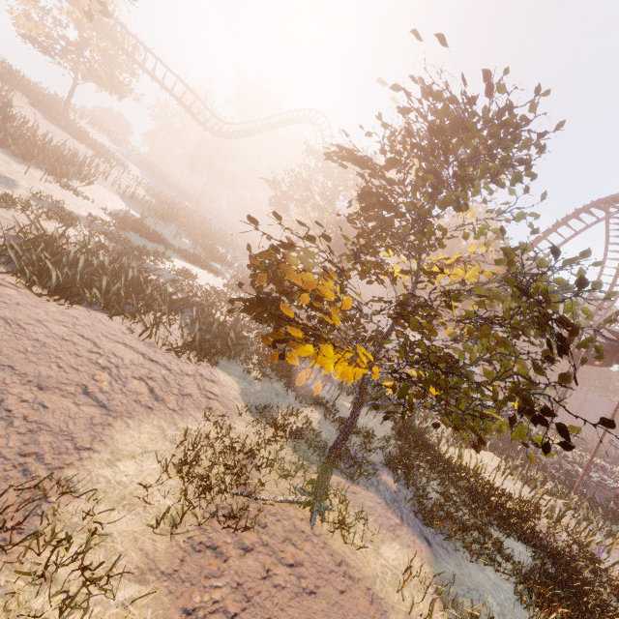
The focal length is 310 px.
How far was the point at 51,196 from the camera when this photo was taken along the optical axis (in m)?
14.1

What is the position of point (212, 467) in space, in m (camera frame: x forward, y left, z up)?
(5.59, 1.75, -2.85)

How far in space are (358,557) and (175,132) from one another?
6684 cm

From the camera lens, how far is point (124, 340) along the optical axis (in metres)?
7.61

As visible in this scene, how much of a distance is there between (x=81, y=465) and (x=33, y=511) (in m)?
0.83

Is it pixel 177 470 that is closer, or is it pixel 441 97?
pixel 441 97

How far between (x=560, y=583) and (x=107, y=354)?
12751 mm

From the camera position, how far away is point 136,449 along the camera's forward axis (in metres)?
5.32

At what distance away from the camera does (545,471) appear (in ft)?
76.6

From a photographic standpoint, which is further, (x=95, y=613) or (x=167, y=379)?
(x=167, y=379)

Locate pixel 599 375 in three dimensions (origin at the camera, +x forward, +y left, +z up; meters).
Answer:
(63.62, -59.55, -13.62)

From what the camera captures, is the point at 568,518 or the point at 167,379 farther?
the point at 568,518

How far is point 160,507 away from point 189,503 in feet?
1.46

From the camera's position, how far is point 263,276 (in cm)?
395

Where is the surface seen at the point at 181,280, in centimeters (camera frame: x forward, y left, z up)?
(1596, 661, 152)

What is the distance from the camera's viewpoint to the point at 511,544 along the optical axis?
32.4 feet

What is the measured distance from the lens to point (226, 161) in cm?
4991

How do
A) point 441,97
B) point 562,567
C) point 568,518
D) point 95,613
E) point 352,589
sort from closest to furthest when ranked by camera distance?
point 95,613 → point 441,97 → point 352,589 → point 562,567 → point 568,518

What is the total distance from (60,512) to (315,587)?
3.62 metres

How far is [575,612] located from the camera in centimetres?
676

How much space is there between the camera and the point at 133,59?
85.4ft

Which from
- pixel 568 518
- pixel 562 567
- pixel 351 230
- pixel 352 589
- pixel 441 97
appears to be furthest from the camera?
pixel 351 230

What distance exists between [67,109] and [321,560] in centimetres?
3835
